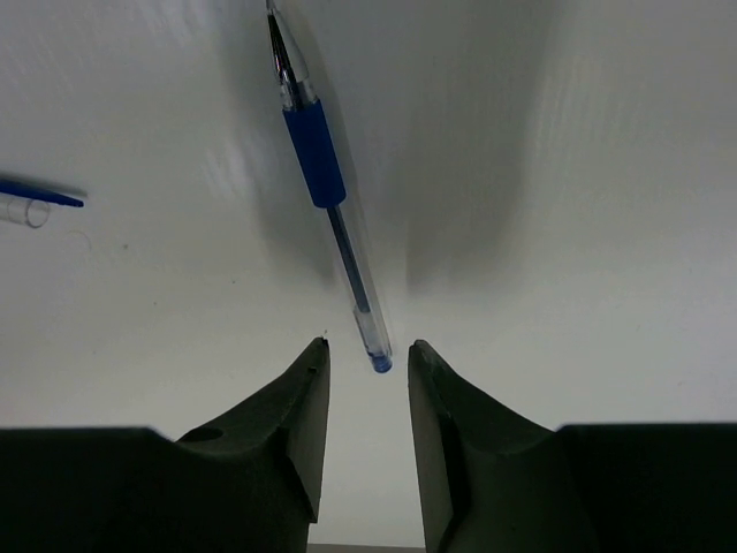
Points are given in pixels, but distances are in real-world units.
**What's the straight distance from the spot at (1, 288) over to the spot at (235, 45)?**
I get 150 mm.

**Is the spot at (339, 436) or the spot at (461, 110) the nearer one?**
The spot at (461, 110) is in front.

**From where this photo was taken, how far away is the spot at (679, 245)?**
Roughly 142 mm.

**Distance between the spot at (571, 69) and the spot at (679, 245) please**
Roughly 71 mm.

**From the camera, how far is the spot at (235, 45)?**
The depth is 111 mm.

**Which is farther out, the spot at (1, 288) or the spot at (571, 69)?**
The spot at (1, 288), I'd say.

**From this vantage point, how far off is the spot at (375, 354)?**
Looks like 189 mm.

